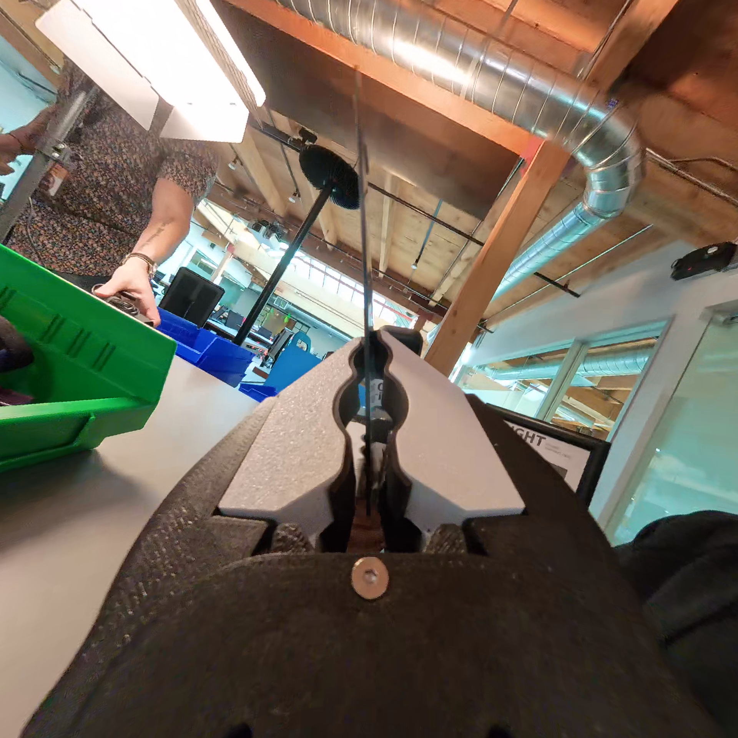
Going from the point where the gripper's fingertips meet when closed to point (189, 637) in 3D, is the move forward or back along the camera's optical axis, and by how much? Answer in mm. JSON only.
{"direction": "back", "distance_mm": 108}

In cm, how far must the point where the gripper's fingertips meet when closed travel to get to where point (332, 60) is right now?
291.8

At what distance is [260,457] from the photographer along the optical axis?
0.249ft

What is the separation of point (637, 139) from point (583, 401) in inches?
118.46

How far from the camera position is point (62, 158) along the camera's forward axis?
0.574m

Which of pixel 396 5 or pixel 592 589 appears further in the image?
pixel 396 5

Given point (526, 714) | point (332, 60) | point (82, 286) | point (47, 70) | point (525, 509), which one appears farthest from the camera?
point (47, 70)

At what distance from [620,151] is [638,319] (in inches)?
52.96

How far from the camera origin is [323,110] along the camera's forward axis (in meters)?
2.158

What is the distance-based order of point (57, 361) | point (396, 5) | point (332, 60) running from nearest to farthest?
point (57, 361) → point (396, 5) → point (332, 60)

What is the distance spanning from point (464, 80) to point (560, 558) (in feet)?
7.193

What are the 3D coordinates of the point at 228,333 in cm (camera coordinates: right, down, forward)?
(-184.1, -46.6, 405.7)

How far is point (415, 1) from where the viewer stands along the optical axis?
152.2cm

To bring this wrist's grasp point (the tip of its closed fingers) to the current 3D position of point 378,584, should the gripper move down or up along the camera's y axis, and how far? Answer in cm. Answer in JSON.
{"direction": "down", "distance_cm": 5.2}

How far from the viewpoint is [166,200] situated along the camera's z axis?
0.785 meters

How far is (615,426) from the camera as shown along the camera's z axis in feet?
6.686

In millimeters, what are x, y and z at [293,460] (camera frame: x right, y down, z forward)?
(-18, 22, 75)

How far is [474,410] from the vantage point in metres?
0.089

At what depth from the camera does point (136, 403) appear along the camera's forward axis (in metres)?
0.237

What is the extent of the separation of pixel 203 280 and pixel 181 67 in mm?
1451

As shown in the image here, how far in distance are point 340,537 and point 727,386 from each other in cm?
235.1

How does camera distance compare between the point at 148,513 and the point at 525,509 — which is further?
the point at 148,513

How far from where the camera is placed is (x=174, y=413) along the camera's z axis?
39.0 centimetres

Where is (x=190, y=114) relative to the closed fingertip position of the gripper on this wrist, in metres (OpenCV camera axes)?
(-0.358, -0.494, 0.469)

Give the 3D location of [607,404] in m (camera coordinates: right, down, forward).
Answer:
(2.896, 0.426, 3.754)

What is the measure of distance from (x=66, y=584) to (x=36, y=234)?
92.6 centimetres
